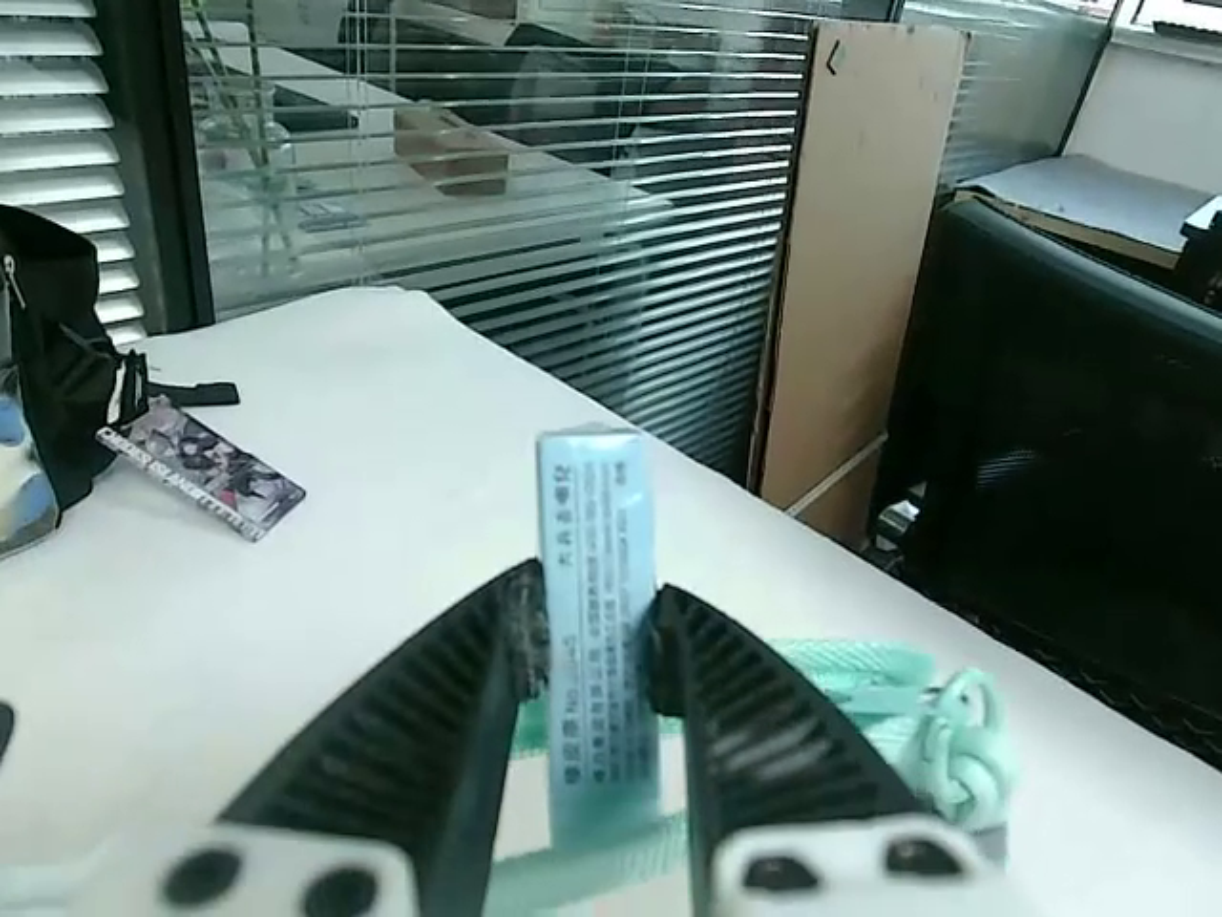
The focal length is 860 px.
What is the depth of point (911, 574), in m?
0.703
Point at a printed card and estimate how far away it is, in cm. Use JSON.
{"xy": [203, 470], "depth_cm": 47.0}
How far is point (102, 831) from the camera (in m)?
0.318
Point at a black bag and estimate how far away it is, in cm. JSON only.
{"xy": [48, 381], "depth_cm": 41.2}
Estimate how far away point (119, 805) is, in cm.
32.8
